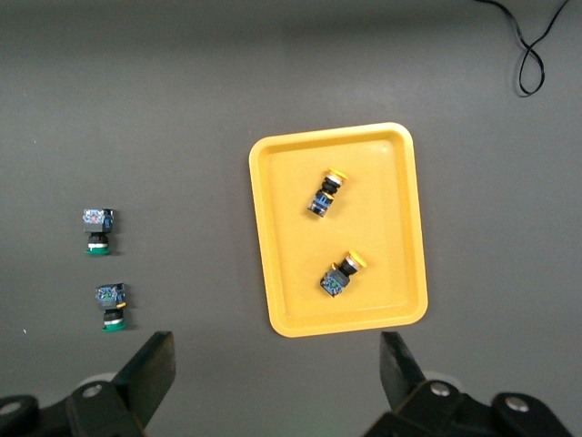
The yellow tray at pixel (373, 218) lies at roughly 23.5 inches from the camera.
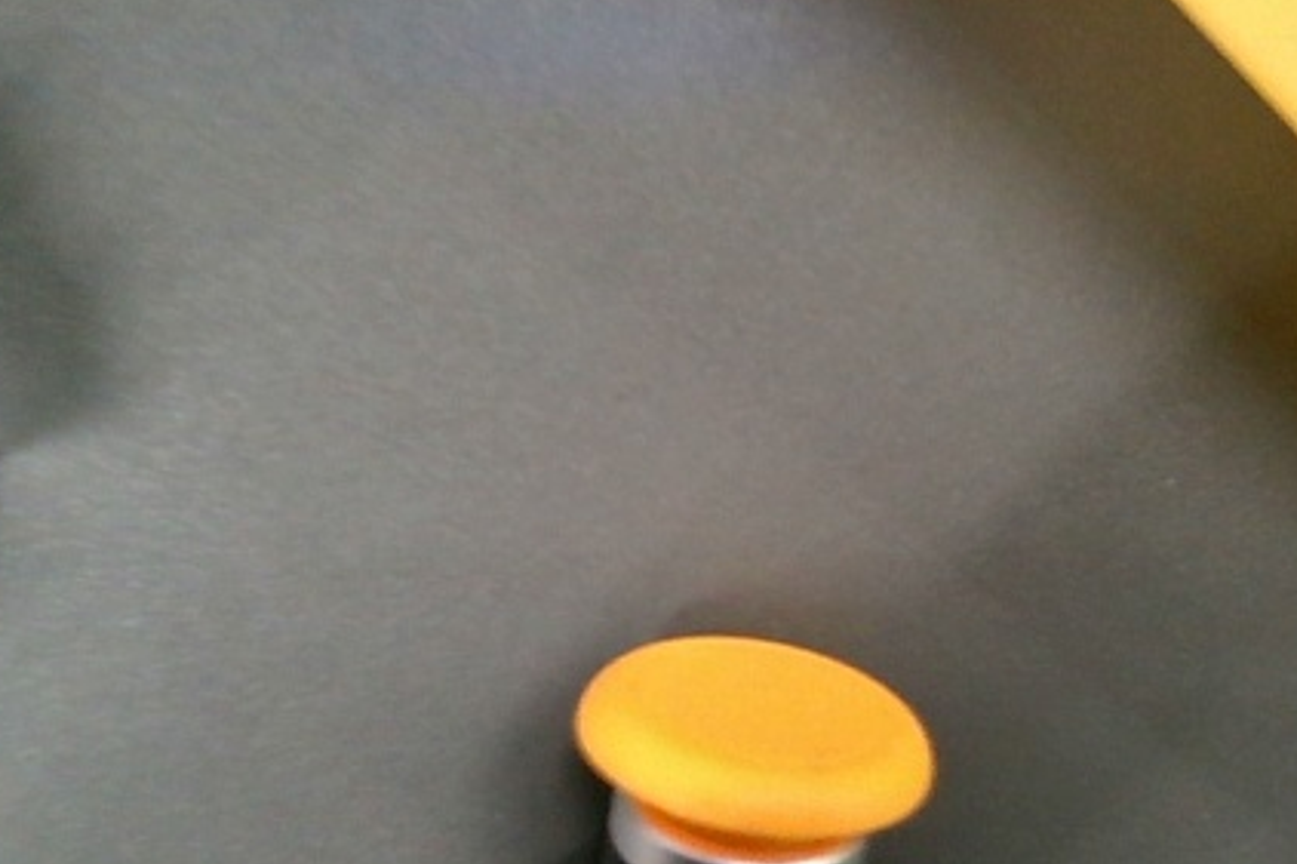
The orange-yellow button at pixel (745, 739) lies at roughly 5.1 inches from the camera.
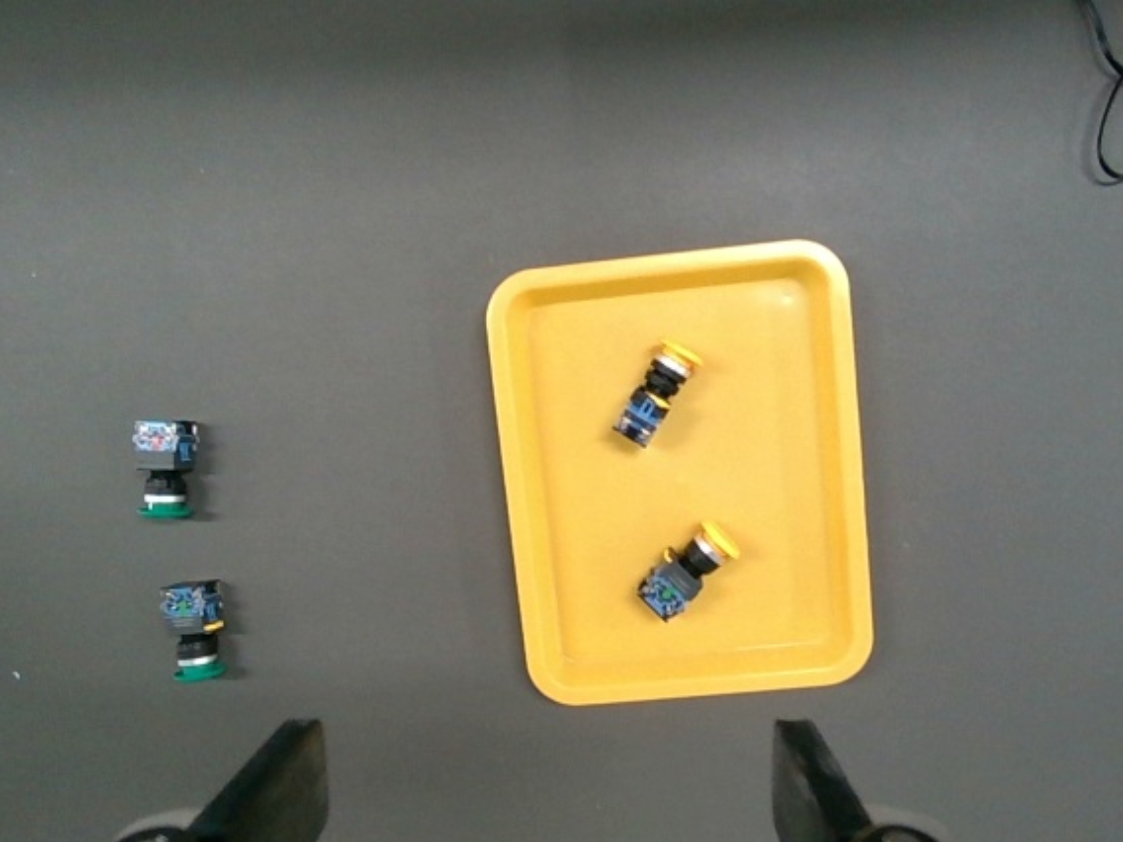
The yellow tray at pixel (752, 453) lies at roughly 23.3 inches from the camera.
